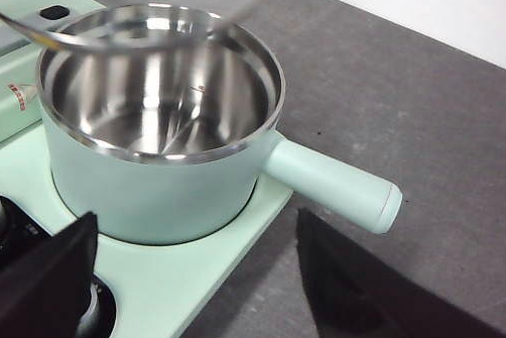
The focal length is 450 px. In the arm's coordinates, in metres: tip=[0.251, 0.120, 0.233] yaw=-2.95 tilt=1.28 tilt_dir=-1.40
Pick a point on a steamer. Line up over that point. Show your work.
Steamer: pixel (158, 143)
Going straight down, the gripper lands: below the image
Error right in the image ≈ -0.018 m
Error up in the image ≈ 0.181 m
Image right, in the arm's axes = (cos(yaw), sin(yaw)) = (cos(-2.95), sin(-2.95)) = (-0.982, -0.190)
Image up, in the arm's axes = (-sin(yaw), cos(yaw)) = (0.190, -0.982)
Move = error right × image right + error up × image up = -0.018 × (-0.982, -0.190) + 0.181 × (0.190, -0.982) = (0.052, -0.174) m
New position = tip + move = (0.251, 0.120) + (0.052, -0.174) = (0.303, -0.054) m
Distance to move = √(0.052² + (-0.174)²) = 0.182 m
Already lined up (within 0.02 m)? 0.182 ≥ 0.02, so no
